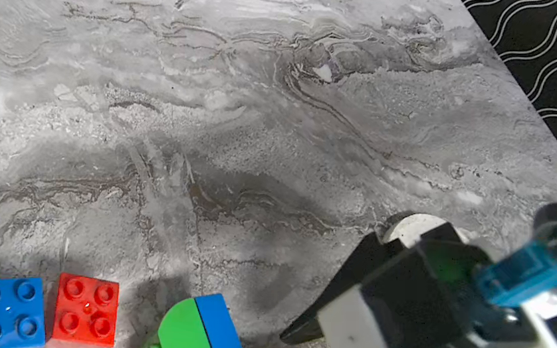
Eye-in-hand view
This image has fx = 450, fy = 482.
| camera-to-point at (129, 56) distance | 13.2 inches |
| the point at (330, 166) camera depth | 16.2 inches |
| the point at (211, 223) or the point at (399, 306) nearer camera | the point at (399, 306) |
| the point at (225, 341) camera range | 9.5 inches |
| distance camera to the point at (11, 189) | 9.4 inches |
